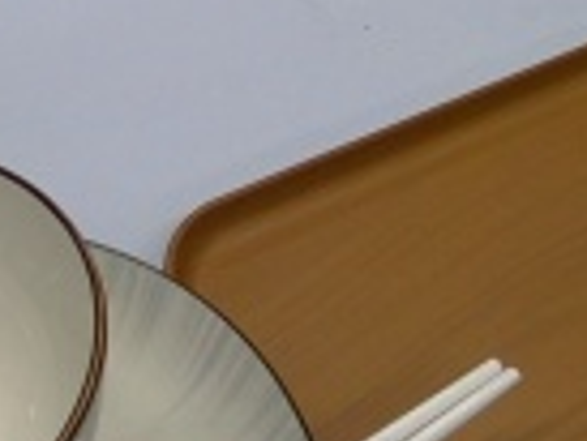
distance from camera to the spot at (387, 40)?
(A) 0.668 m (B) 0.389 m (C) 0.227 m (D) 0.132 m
(B)
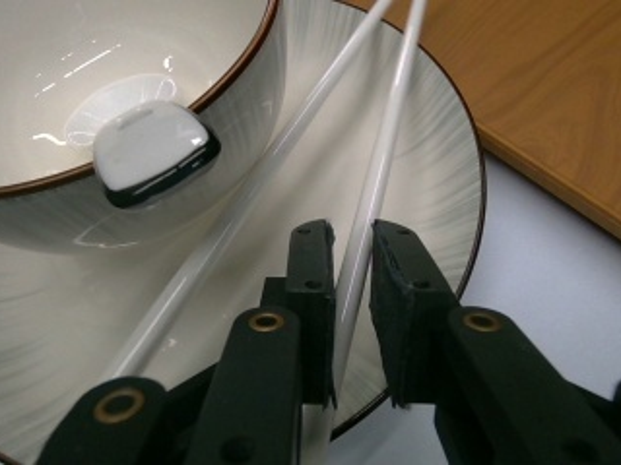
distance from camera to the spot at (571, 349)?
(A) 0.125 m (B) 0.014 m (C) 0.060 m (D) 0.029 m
(A)
